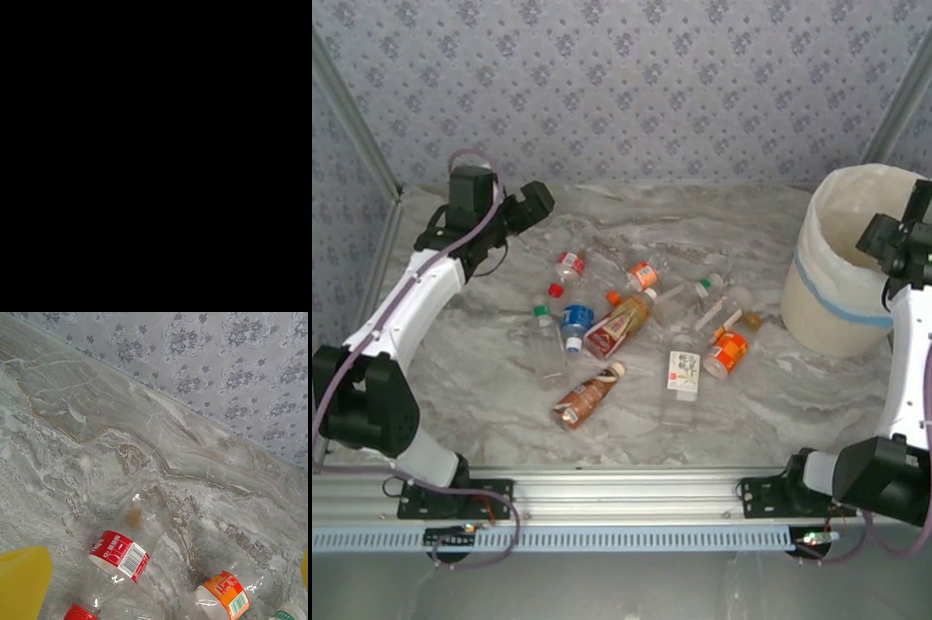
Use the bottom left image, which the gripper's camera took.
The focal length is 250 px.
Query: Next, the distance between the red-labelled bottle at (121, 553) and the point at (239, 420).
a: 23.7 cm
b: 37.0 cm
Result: b: 37.0 cm
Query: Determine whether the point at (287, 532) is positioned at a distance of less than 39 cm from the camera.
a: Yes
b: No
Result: b: No
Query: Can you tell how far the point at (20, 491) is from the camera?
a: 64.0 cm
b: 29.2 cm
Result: b: 29.2 cm
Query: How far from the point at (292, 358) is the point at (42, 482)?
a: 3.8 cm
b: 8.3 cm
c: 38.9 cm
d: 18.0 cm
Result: c: 38.9 cm
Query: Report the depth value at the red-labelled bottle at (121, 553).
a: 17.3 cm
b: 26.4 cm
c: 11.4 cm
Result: b: 26.4 cm
